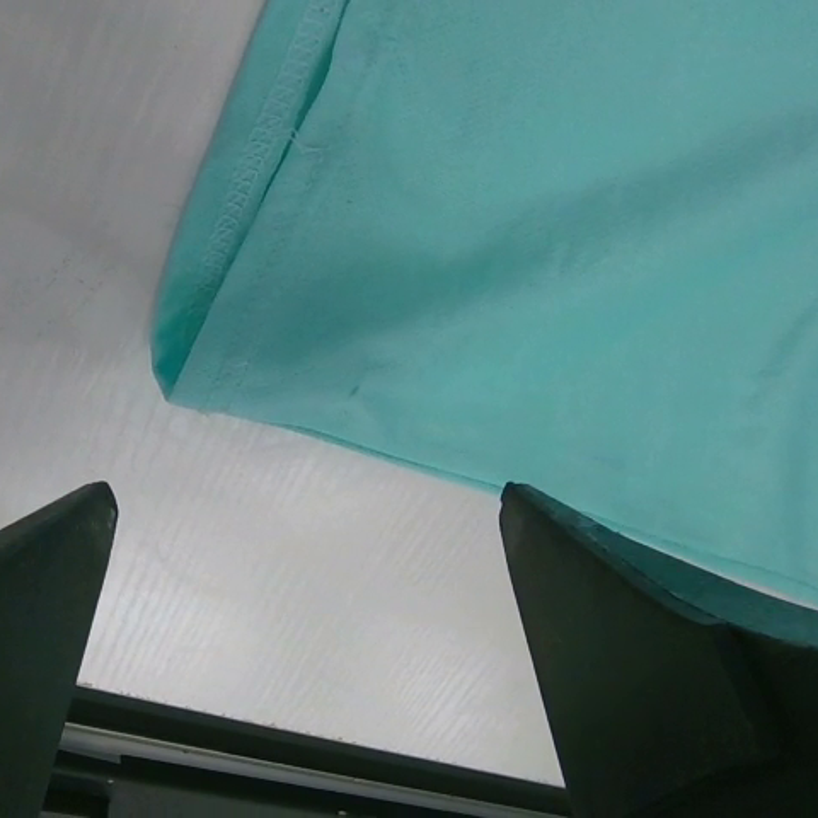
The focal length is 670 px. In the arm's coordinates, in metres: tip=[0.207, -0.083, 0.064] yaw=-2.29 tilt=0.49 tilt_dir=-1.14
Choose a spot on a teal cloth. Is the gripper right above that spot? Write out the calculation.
Teal cloth: at (506, 239)
Spot straight below the gripper: (272, 409)
Error right in the image ≈ 0.070 m
Error up in the image ≈ 0.044 m
Image right, in the arm's axes = (cos(yaw), sin(yaw)) = (cos(-2.29), sin(-2.29)) = (-0.659, -0.752)
Image up, in the arm's axes = (-sin(yaw), cos(yaw)) = (0.752, -0.659)
Move = error right × image right + error up × image up = 0.070 × (-0.659, -0.752) + 0.044 × (0.752, -0.659) = (-0.013, -0.082) m
Target = tip + move = (0.207, -0.083) + (-0.013, -0.082) = (0.194, -0.165) m
Distance to move = √((-0.013)² + (-0.082)²) = 0.083 m
Lined up (within 0.02 m)? 0.083 ≥ 0.02, so no
